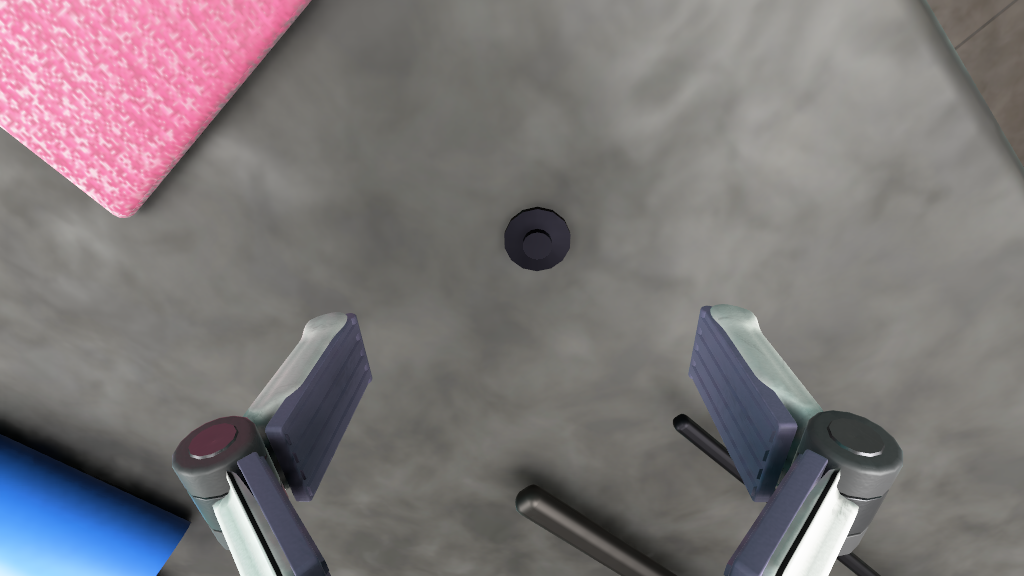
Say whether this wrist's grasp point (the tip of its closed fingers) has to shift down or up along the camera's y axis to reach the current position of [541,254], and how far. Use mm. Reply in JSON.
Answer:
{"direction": "up", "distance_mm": 30}

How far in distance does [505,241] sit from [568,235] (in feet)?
0.086

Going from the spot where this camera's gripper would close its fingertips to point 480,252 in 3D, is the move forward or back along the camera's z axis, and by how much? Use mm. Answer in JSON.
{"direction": "forward", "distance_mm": 62}

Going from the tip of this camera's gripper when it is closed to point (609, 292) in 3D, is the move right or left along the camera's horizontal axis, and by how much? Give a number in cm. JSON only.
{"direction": "right", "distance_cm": 3.9}

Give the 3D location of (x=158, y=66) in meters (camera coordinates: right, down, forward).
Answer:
(-0.121, -0.076, 0.156)

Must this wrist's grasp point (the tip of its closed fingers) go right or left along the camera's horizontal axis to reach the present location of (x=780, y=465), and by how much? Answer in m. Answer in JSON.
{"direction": "right", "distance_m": 0.051}

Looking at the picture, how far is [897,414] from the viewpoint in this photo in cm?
23.4

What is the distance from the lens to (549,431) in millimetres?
248

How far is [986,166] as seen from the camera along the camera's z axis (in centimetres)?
17.3

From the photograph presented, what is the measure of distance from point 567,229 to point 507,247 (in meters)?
0.026

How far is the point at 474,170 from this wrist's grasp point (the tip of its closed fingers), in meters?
0.079

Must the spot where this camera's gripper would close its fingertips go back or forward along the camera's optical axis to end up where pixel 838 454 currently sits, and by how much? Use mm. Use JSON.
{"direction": "back", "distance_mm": 54}

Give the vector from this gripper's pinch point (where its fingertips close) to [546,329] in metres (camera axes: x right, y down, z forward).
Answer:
(0.012, 0.004, 0.080)

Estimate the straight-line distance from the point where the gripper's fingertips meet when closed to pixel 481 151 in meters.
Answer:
0.081

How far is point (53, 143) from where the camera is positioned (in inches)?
6.71

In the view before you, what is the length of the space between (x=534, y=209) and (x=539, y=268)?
0.026 metres

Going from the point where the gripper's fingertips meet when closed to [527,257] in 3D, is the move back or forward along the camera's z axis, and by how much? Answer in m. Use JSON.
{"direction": "forward", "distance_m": 0.058}

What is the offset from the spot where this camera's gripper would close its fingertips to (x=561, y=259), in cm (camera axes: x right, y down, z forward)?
(1.7, -2.8, 5.9)

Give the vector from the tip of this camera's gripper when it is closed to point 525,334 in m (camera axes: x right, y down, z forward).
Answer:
(0.002, 0.006, 0.082)

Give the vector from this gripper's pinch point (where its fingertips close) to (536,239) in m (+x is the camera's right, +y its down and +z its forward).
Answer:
(0.006, -0.036, 0.049)
